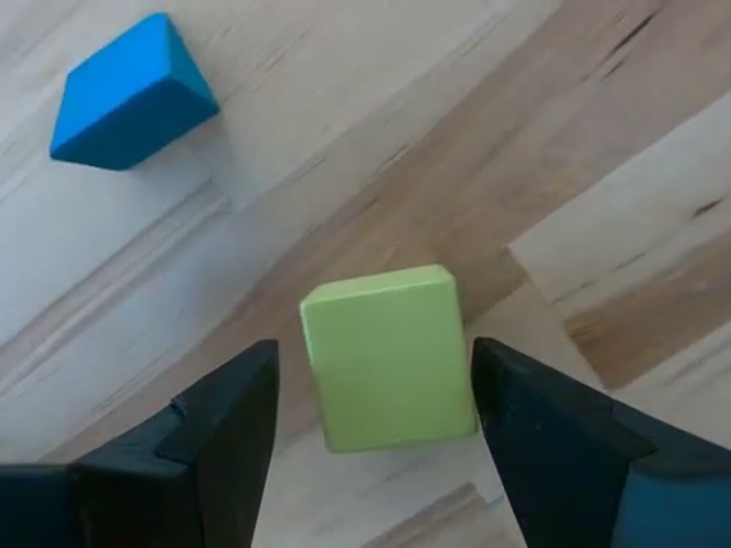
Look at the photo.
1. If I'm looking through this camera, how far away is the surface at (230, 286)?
From where the picture was taken, the surface at (230, 286) is about 12.3 centimeters away.
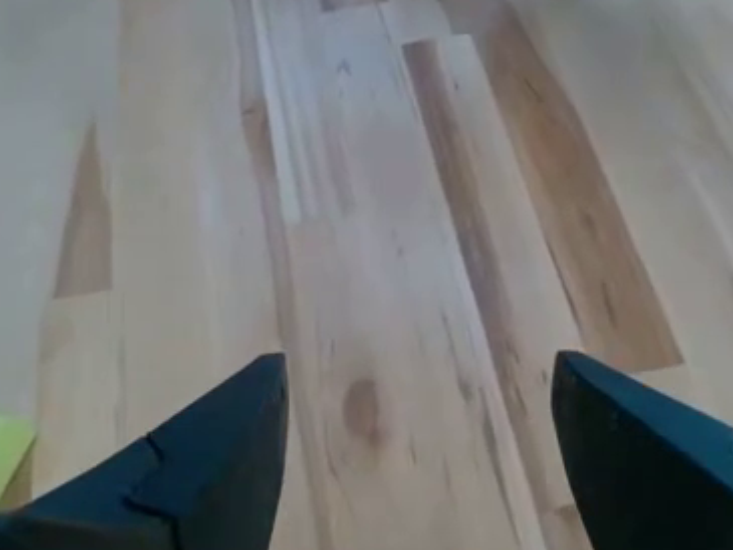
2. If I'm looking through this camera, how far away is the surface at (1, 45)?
From where the picture was taken, the surface at (1, 45) is about 42.8 centimeters away.
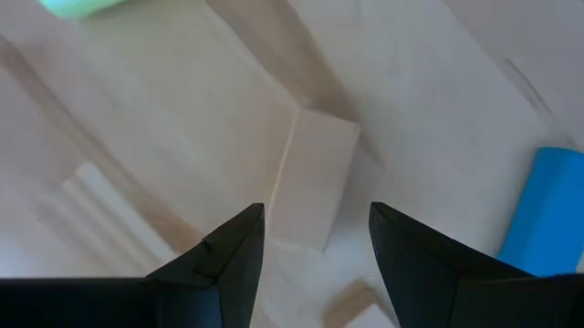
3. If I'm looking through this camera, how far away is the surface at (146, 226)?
From where the picture was taken, the surface at (146, 226) is about 14.6 centimeters away.
